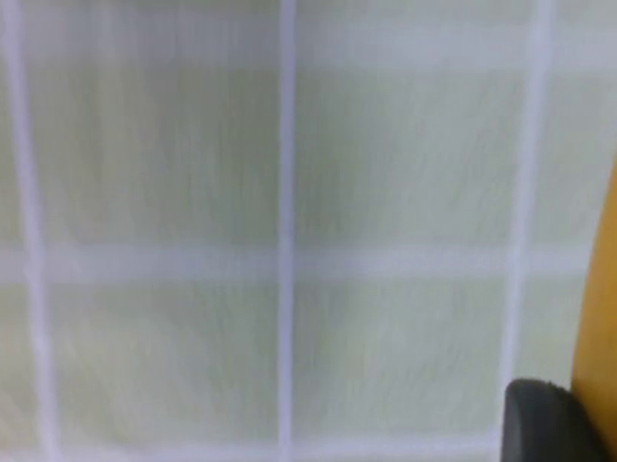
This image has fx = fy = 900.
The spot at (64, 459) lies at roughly 20.7 cm from the camera.
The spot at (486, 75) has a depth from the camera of 19.3 cm.
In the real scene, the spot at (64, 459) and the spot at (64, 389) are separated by 1.7 cm, point to point.
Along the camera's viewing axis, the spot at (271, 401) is 20.7 cm out.
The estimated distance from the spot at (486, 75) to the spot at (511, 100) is 0.8 cm.
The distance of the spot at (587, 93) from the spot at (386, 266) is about 5.8 cm.
